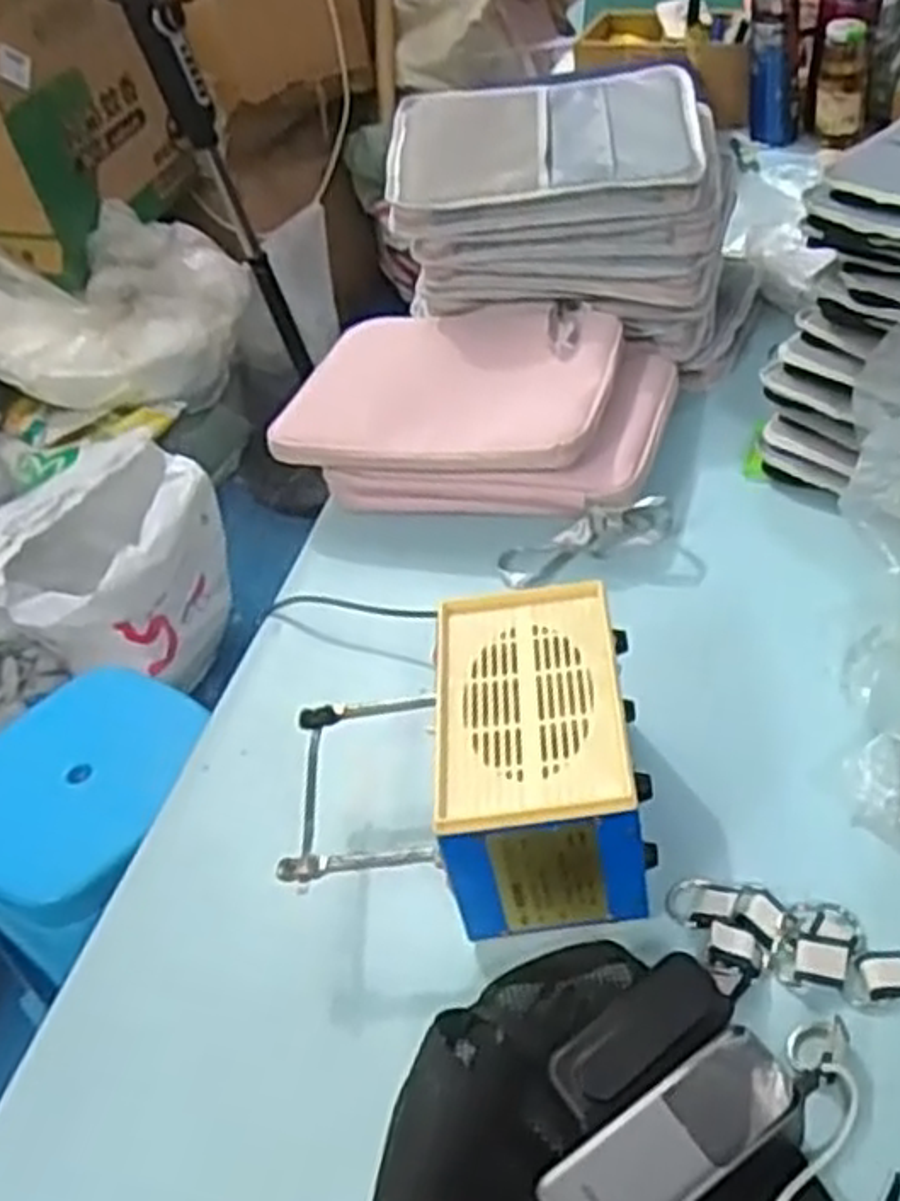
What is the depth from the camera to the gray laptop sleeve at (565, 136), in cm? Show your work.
Edges: (386, 157), (701, 124)
True size parallel to the image plane ≈ 30.7 cm
Size in the image = √((701 - 386)² + (157 - 124)²) = 317 px
Focal length ≈ 1080 px
Distance from the camera = focal length × true size / size in the image = 1080 × 30.7 / 317 = 104.6 cm
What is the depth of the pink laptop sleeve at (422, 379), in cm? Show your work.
Edges: (297, 390), (611, 387)
True size parallel to the image plane ≈ 28.2 cm
Size in the image = √((611 - 297)² + (390 - 387)²) = 314 px
Distance from the camera = focal length × true size / size in the image = 1080 × 28.2 / 314 = 97.0 cm
